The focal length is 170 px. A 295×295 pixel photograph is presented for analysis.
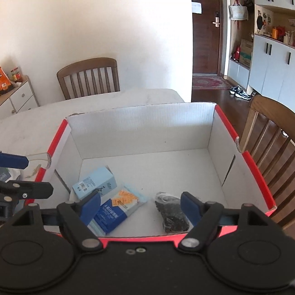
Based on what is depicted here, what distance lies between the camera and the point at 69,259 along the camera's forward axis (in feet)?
0.139

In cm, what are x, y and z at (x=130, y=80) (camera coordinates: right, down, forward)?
(-12.1, -50.6, 120.6)

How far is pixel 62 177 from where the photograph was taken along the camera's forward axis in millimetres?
248

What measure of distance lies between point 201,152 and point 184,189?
0.098 meters

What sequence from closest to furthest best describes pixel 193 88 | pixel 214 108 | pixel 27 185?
pixel 27 185, pixel 214 108, pixel 193 88

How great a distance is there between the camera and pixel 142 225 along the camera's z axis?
23.7 centimetres

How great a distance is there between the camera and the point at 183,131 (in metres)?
0.318

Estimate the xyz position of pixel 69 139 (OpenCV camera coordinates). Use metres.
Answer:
(-0.144, -0.016, 0.289)

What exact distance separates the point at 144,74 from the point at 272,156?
130.3cm

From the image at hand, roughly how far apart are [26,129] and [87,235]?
1.949 ft

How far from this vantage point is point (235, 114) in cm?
183.2

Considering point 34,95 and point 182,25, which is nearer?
point 182,25

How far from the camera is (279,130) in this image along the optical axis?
18.71 inches

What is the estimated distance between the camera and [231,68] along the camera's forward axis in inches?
93.79

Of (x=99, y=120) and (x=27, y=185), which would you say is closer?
(x=27, y=185)

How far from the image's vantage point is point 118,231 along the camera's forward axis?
0.759 feet

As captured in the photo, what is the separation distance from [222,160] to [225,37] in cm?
292.0

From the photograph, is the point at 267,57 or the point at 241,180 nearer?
the point at 241,180

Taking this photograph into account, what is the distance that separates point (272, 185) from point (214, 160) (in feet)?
1.385

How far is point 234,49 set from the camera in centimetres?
219.6

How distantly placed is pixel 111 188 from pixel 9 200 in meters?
0.199

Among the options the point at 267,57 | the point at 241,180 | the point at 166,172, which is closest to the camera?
the point at 241,180

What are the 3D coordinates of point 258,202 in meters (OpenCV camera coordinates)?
(0.131, 0.063, 0.160)
